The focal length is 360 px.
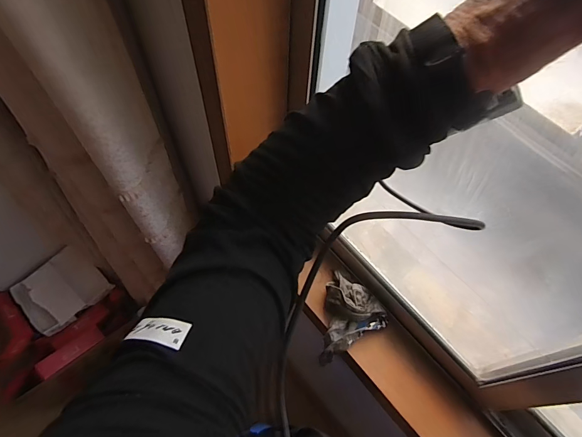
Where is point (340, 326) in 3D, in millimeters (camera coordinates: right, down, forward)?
(95, 202, 662)

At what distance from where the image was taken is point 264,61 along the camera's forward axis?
486 mm

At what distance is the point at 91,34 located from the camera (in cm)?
49.7

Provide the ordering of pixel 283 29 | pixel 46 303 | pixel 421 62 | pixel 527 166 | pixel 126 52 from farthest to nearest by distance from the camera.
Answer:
pixel 527 166, pixel 46 303, pixel 126 52, pixel 283 29, pixel 421 62

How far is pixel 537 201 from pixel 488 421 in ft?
4.95

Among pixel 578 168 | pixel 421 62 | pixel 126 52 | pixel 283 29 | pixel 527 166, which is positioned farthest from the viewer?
pixel 527 166

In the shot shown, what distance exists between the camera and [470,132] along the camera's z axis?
1.75 m

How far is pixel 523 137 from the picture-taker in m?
1.64

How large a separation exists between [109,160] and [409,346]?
0.61m

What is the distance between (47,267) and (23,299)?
0.342 feet

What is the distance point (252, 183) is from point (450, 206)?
1691mm

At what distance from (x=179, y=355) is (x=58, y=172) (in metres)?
0.79

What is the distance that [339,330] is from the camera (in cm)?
66.0

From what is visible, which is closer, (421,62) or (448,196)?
(421,62)

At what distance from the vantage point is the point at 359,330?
0.66 meters

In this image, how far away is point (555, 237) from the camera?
1.75 m

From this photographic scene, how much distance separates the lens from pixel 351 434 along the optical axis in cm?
119.1

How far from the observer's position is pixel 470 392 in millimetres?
609

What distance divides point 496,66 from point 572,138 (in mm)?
1740

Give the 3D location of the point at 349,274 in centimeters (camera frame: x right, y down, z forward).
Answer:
(11.8, 11.2, 70.7)

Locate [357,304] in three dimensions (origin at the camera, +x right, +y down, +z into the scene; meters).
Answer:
(0.127, 0.162, 0.659)

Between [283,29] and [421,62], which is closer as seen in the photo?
[421,62]

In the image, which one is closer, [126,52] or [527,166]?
[126,52]
